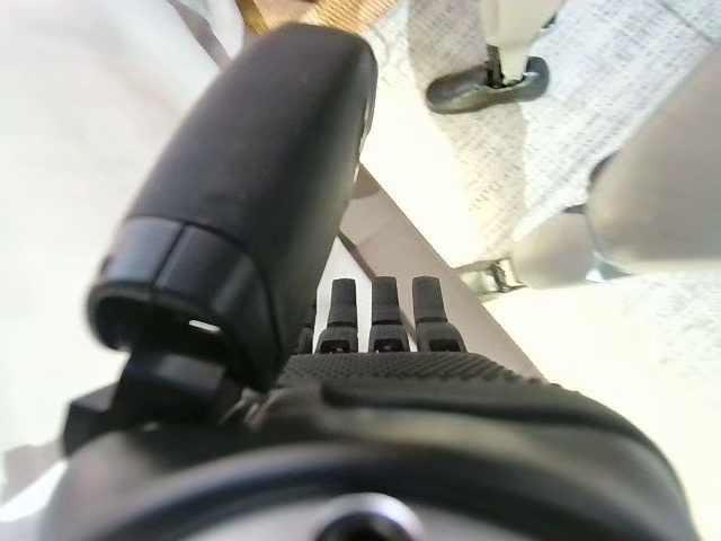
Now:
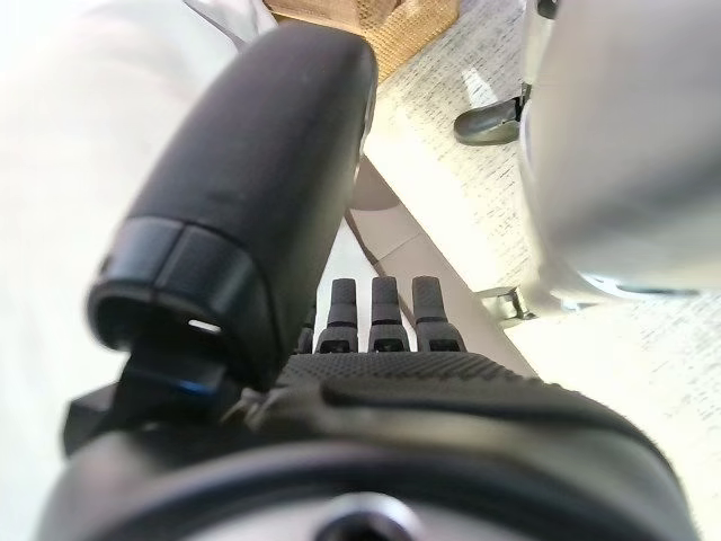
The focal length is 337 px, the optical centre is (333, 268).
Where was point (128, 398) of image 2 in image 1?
on the gripper
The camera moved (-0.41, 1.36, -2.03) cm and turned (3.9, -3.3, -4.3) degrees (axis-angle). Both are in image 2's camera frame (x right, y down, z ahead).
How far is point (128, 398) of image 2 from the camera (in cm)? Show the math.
In image 1: it moves with the camera, so can't triangulate
Depth by eye ≈ 5.3 cm
